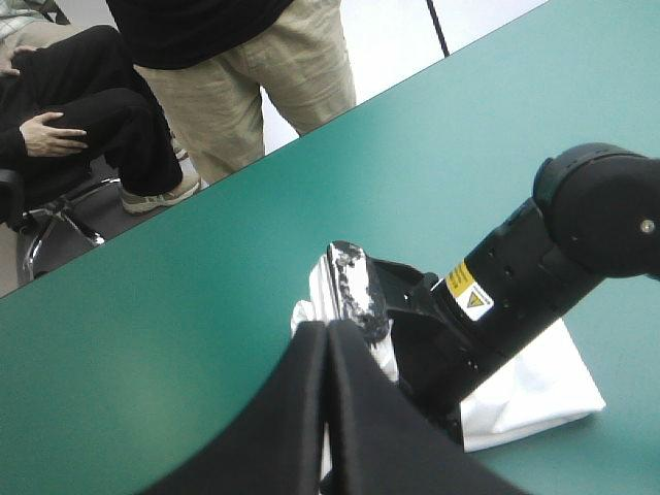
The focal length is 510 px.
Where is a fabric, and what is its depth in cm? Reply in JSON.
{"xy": [296, 59], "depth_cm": 88.1}
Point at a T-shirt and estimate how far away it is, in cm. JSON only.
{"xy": [168, 33], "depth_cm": 77.3}
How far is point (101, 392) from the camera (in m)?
0.57
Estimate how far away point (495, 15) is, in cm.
180.3
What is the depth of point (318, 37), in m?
0.87
